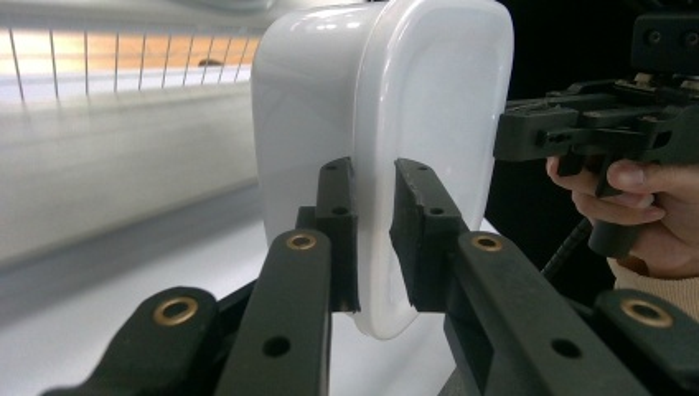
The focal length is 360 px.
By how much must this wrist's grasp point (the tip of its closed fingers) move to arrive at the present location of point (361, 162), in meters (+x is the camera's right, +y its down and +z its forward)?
(-0.001, -0.008, 0.016)

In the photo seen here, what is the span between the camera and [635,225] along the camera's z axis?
0.221 metres

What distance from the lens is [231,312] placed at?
0.069m

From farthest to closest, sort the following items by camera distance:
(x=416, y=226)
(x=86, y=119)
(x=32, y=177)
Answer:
(x=86, y=119), (x=32, y=177), (x=416, y=226)

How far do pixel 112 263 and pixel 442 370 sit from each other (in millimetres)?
334

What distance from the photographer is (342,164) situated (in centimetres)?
11.3

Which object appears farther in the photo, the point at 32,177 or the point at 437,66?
the point at 32,177

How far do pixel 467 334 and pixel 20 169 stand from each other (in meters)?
0.362

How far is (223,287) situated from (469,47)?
0.908ft

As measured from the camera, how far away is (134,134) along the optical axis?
35.7cm

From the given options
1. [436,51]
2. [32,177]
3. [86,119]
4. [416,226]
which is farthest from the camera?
[86,119]

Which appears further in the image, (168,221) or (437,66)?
(168,221)

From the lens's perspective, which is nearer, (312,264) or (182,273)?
(312,264)

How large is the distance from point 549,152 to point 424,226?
0.146 metres

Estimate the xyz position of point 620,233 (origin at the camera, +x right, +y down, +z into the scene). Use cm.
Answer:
(17.3, 2.2, 22.6)

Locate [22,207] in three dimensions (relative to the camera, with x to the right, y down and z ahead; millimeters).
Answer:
(-249, 7, 270)

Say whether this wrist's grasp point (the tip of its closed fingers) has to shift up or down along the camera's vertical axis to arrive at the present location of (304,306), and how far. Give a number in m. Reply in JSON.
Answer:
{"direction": "down", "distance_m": 0.022}

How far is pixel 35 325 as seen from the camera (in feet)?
0.797

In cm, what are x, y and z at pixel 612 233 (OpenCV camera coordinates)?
(16.9, 2.3, 22.8)

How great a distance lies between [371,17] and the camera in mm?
124

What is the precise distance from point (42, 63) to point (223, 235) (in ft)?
0.810

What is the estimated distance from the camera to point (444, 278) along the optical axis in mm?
85

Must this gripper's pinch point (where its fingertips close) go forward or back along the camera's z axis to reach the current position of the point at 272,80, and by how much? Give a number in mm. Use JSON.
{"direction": "forward", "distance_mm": 47}

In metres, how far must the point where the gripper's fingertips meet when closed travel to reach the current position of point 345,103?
0.034

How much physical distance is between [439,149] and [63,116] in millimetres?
351

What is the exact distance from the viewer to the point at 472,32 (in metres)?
0.157

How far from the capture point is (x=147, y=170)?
1.116 ft
